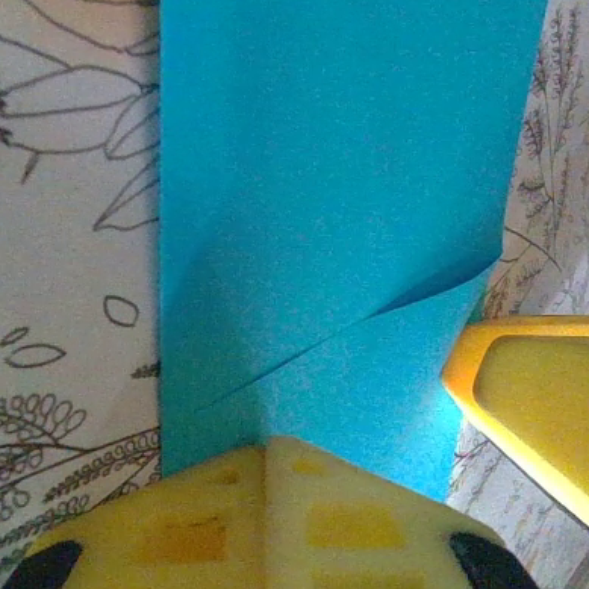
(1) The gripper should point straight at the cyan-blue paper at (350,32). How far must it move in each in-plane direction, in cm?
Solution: Right 1 cm / up 6 cm.
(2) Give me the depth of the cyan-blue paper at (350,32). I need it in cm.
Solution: 8 cm.
